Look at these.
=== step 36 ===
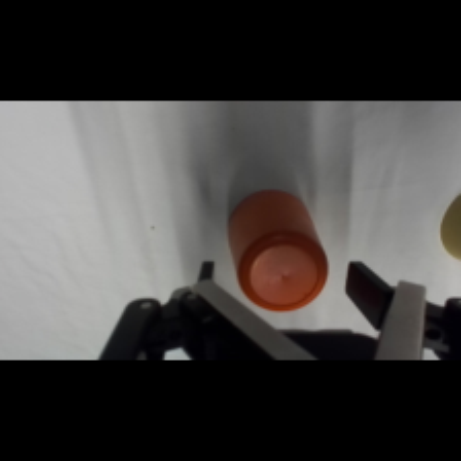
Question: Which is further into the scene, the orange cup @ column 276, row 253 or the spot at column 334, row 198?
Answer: The spot at column 334, row 198

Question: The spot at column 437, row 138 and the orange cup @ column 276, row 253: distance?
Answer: About 0.171 m

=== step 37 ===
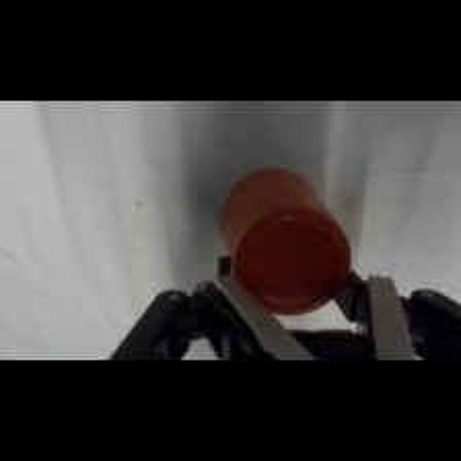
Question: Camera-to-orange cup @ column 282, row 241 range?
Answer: About 0.115 m

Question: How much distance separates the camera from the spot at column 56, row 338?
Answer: About 0.231 m

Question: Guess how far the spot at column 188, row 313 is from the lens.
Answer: About 0.103 m

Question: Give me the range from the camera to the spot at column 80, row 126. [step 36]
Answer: About 0.207 m

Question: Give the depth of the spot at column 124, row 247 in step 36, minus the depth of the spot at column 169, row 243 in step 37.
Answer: 0.040 m

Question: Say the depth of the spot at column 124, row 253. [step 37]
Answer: About 0.204 m

